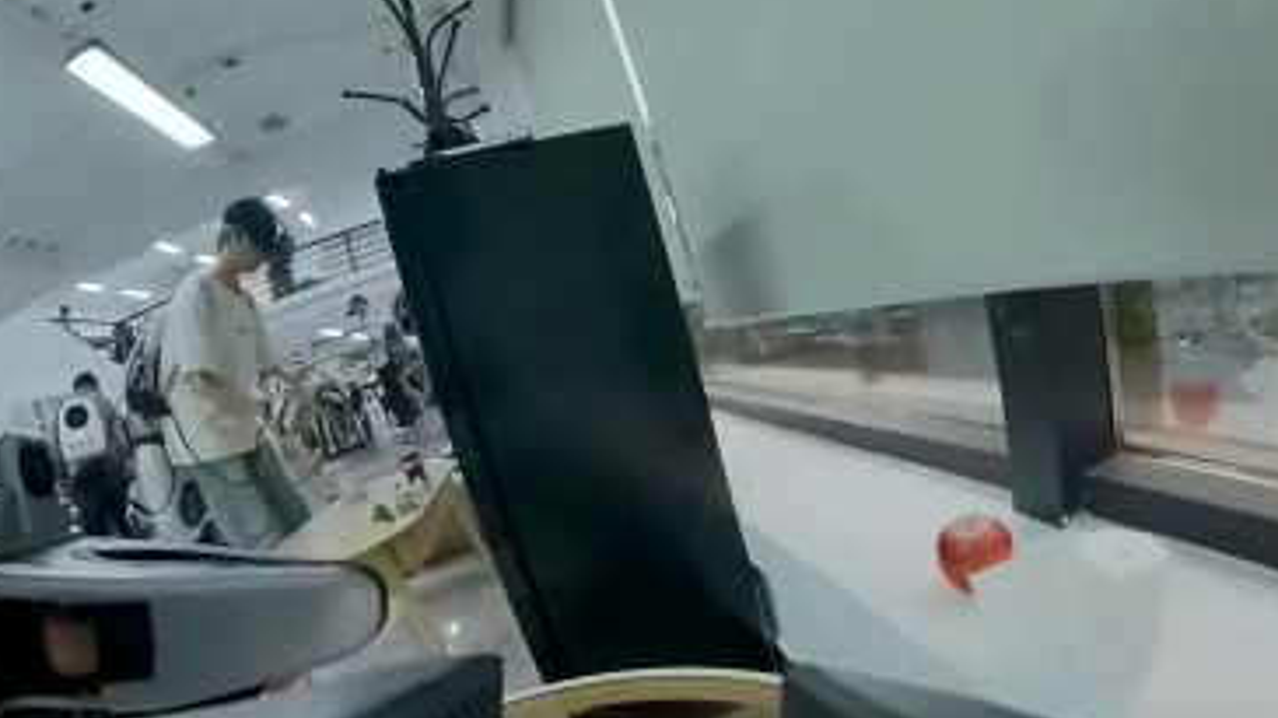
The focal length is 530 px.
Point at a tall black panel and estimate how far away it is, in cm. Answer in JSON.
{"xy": [558, 397], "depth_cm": 78.7}
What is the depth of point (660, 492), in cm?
85.0
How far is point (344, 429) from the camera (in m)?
5.237
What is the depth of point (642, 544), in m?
0.853
